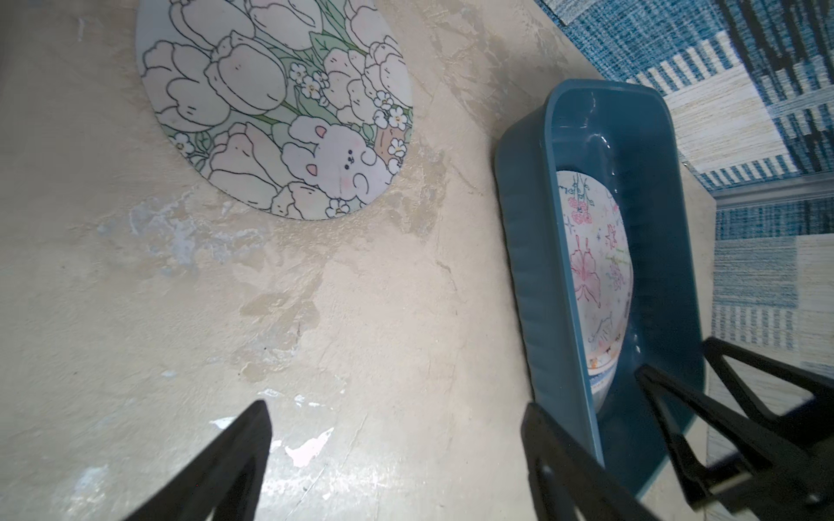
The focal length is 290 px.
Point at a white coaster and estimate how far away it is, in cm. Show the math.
Pixel: (279, 85)
Edge pixels: (153, 109), (412, 109)
Size in pixels = 412 − 153 = 259 px
Physical size ≈ 16.5 cm
Distance = focal length × physical size ÷ size in pixels = 290 × 16.5 ÷ 259 = 18.5 cm
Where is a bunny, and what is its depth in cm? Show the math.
Pixel: (345, 169)
Edge pixels: (320, 188), (354, 131)
Size in pixels = √((354 − 320)² + (188 − 131)²) = 66 px
Physical size ≈ 4.8 cm
Distance = focal length × physical size ÷ size in pixels = 290 × 4.8 ÷ 66 = 21.1 cm
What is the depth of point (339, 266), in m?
0.20
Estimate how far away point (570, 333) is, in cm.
23.4
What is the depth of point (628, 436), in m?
0.31
